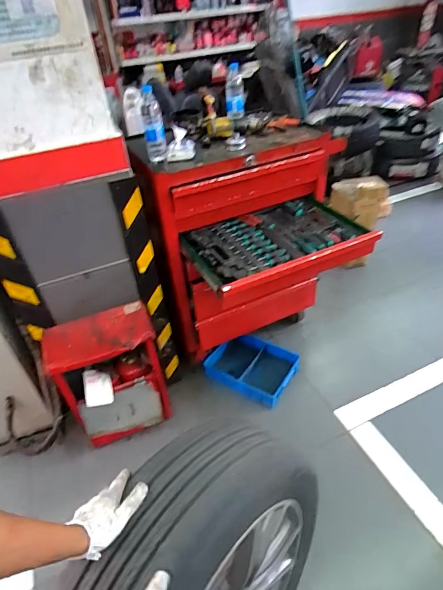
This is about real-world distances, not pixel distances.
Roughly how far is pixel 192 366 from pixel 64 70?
1.250 metres

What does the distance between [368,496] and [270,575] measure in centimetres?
64.9

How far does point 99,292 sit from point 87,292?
0.129 feet

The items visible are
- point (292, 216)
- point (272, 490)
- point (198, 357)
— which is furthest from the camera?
point (198, 357)

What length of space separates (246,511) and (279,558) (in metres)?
0.319

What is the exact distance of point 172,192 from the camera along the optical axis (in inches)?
48.02

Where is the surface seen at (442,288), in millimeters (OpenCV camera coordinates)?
(1204, -34, 2022)

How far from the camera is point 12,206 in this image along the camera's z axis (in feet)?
3.505

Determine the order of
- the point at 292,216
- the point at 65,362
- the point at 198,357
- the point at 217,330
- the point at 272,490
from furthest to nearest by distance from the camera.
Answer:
the point at 198,357 > the point at 217,330 > the point at 292,216 > the point at 65,362 > the point at 272,490

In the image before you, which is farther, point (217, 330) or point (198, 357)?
point (198, 357)

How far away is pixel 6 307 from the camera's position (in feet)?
4.045

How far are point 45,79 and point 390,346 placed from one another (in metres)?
1.716

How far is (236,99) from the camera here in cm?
153.2

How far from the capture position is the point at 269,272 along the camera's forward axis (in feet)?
3.590

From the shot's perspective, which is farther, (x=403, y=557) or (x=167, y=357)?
(x=167, y=357)

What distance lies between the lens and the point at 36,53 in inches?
40.42

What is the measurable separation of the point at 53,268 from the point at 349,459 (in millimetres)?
1277

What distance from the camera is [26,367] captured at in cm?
135.6

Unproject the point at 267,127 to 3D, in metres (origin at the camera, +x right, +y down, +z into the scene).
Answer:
(0.178, -0.642, 1.421)

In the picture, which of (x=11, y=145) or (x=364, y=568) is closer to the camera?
(x=11, y=145)

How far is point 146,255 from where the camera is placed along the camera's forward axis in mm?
1247

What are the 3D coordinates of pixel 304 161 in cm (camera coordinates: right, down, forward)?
(30.1, -48.2, 134.1)

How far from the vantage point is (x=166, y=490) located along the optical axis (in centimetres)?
66.0
